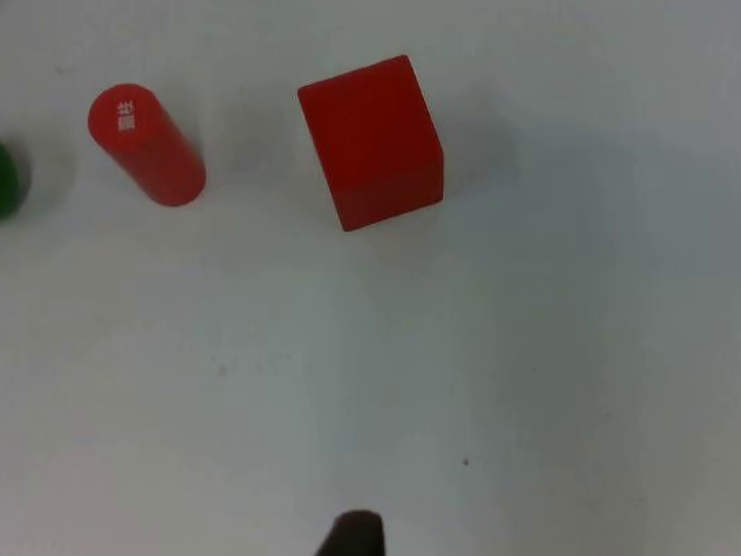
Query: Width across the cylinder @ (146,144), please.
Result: 2.8 centimeters.
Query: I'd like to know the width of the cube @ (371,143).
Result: 4.8 centimeters.
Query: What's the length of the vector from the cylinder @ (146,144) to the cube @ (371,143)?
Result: 8.8 centimeters.
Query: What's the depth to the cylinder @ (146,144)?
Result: 33.2 centimeters.
